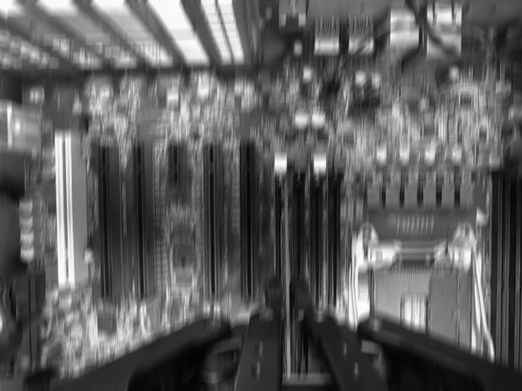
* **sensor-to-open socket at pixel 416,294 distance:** 18.3 centimetres
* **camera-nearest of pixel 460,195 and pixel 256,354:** Pixel 256,354
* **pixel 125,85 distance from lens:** 18.8 centimetres
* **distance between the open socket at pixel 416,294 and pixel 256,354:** 13.5 centimetres
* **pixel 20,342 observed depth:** 14.6 centimetres
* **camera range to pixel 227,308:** 19.0 centimetres
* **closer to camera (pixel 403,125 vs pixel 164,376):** Pixel 164,376
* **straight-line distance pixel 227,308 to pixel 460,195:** 14.8 centimetres
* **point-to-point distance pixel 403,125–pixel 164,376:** 17.2 centimetres
